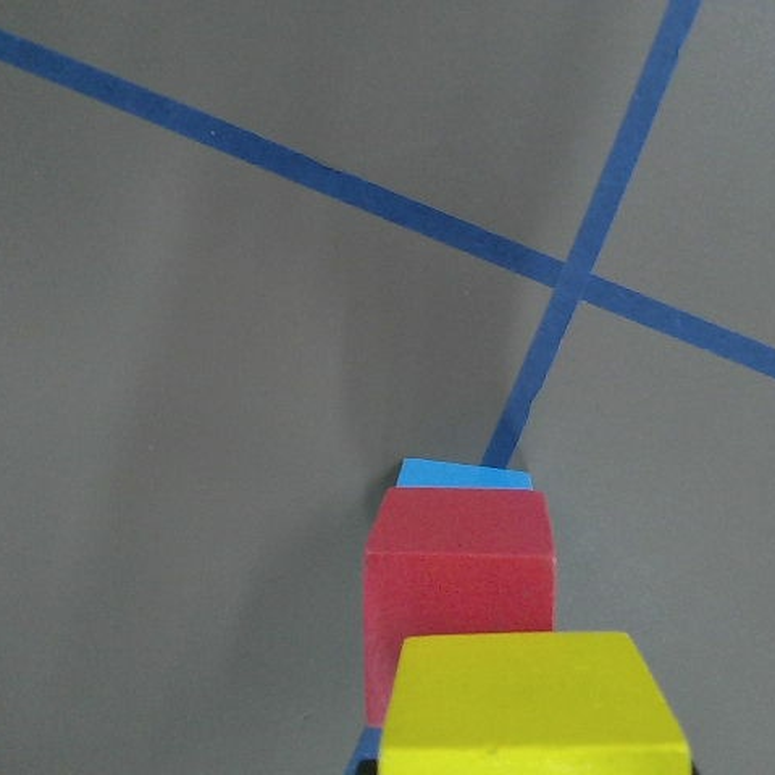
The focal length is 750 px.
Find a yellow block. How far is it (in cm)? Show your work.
Pixel: (512, 703)
Endpoints: (391, 703), (667, 703)
Apparent size = 667 - 391 = 276 px
Actual size: about 5.4 cm
Depth = focal length * actual size / apparent size = 750 * 5.4 / 276 = 14.7 cm
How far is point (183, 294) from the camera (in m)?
0.27
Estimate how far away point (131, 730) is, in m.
0.31
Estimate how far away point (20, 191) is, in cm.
26.5
